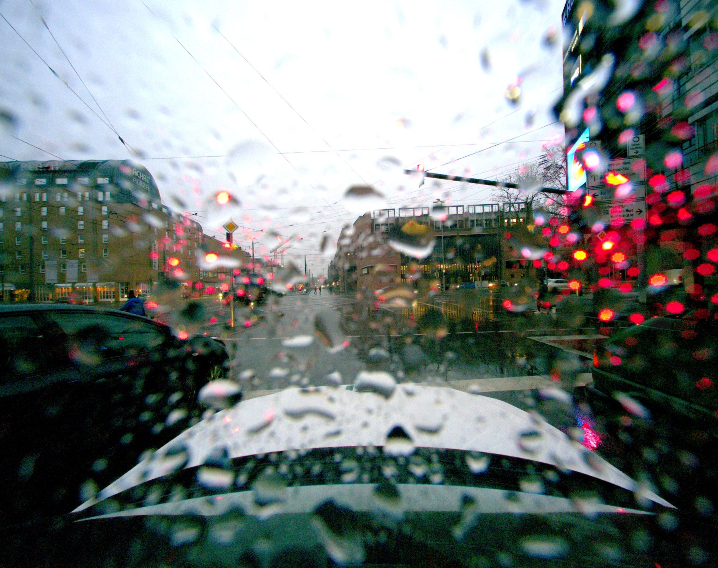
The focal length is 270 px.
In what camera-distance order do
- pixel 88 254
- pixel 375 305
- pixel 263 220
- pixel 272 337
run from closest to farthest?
pixel 272 337, pixel 263 220, pixel 375 305, pixel 88 254

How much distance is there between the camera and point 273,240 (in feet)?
36.6

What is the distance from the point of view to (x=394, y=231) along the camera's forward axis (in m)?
67.3

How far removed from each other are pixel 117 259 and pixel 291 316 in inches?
2342

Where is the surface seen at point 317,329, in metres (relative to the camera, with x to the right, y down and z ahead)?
(-1.60, 1.59, 9.19)

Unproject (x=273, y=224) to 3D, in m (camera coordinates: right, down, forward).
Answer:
(-3.75, -2.38, 11.15)

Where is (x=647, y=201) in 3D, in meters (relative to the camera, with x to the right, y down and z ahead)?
(12.25, -3.43, 11.61)

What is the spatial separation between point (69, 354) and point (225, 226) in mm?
9527

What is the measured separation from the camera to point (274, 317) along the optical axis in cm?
1338

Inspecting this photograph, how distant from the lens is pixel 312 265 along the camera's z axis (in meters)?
57.8

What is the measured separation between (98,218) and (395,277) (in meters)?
62.5

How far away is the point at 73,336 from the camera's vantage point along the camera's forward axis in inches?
79.5

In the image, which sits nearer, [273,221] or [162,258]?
[273,221]

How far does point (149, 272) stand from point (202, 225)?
62.5 m

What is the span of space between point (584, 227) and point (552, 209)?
158 centimetres

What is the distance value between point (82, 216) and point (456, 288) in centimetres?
7262

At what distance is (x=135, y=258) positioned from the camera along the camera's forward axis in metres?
53.7

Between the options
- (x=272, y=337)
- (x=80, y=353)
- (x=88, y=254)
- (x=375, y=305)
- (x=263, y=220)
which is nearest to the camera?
(x=80, y=353)

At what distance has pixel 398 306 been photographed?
2792 cm

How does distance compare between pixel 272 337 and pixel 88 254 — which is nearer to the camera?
pixel 272 337

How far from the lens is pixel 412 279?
5839 cm

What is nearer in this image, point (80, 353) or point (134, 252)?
point (80, 353)

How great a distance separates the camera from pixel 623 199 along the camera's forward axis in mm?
11773
